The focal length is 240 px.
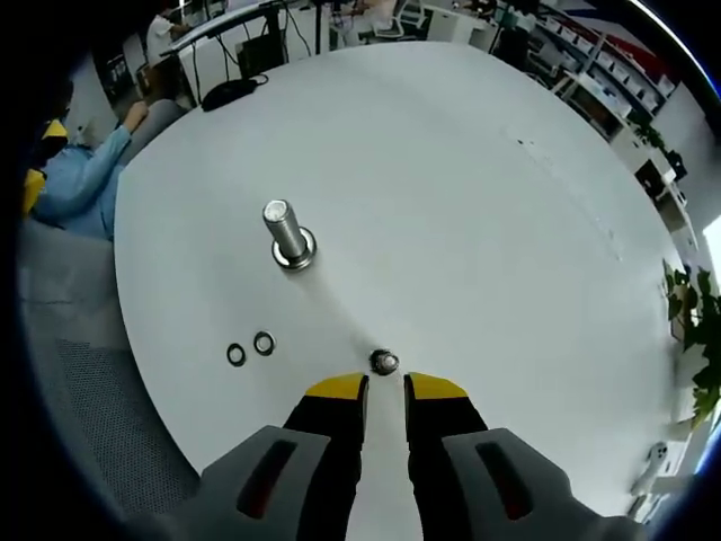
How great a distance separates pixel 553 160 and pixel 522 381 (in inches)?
14.33

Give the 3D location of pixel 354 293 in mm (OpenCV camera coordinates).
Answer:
(-20, 19, 186)

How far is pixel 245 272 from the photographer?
183 mm

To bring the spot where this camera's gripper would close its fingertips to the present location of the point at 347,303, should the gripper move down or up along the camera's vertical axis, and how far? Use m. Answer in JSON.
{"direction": "up", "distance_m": 0.029}

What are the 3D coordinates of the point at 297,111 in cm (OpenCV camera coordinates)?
(-11.8, -22.8, 27.4)

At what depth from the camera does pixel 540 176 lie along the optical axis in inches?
10.79

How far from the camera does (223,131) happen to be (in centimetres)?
25.4

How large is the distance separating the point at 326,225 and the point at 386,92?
274mm

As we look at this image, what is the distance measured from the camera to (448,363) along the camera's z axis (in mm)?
172

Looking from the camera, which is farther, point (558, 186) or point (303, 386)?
point (558, 186)

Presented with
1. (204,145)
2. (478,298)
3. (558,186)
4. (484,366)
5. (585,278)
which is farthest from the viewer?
(558,186)

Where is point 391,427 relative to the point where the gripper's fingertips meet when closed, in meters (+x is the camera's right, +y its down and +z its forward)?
(-0.003, 0.063, 0.022)

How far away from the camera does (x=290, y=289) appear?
0.182 metres

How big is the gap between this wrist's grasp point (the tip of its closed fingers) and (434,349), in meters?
0.057

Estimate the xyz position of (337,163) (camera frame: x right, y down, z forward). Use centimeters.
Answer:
(-4.6, -11.3, 23.5)

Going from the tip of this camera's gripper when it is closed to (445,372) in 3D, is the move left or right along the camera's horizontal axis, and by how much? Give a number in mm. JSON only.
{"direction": "right", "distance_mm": 40}

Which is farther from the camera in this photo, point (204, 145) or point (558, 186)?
point (558, 186)

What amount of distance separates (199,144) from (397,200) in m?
0.309

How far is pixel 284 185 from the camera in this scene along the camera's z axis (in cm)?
21.9

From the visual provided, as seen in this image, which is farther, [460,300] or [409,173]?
[409,173]

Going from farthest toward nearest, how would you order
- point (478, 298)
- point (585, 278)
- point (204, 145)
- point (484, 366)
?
point (204, 145) > point (585, 278) > point (478, 298) > point (484, 366)

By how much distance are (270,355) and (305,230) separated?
0.339 feet

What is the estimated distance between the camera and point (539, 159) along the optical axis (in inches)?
11.50

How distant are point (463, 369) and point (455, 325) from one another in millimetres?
37

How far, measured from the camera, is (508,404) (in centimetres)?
16.1

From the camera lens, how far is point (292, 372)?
0.159 metres

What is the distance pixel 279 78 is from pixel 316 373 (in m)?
0.504
